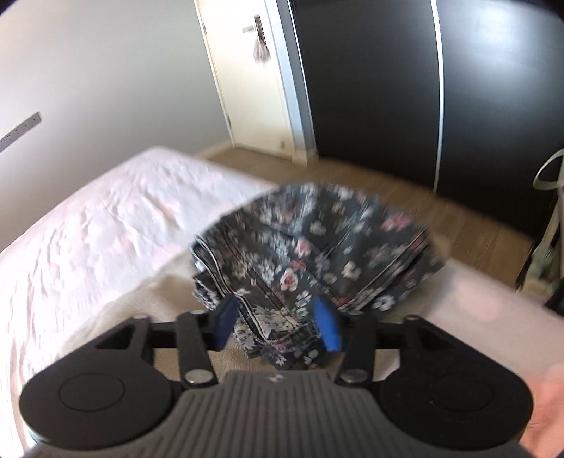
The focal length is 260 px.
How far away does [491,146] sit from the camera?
0.741 meters

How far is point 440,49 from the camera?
670 millimetres

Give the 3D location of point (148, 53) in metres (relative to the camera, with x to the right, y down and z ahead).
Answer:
(-0.959, -1.338, 1.390)

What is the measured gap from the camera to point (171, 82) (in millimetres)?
1615

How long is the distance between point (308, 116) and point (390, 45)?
69.7cm

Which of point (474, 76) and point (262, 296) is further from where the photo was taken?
point (474, 76)

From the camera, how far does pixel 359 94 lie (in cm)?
111.0

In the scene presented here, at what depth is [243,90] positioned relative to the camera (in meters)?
1.670

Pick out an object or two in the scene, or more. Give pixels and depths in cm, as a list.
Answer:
- floral jeans (317, 253): 27.4 cm
- wooden floor (469, 218): 96.9 cm

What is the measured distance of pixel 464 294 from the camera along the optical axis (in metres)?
0.275

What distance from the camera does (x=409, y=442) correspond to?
0.033 metres

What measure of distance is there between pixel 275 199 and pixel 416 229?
0.185 metres

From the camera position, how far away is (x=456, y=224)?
96.2cm

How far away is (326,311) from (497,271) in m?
1.020

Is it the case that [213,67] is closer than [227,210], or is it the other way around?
[227,210]

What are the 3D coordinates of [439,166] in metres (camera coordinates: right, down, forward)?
(0.724, -0.321, 1.005)

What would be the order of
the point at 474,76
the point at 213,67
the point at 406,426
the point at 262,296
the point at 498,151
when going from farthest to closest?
the point at 213,67
the point at 498,151
the point at 474,76
the point at 262,296
the point at 406,426

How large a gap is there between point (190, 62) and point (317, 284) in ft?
6.887
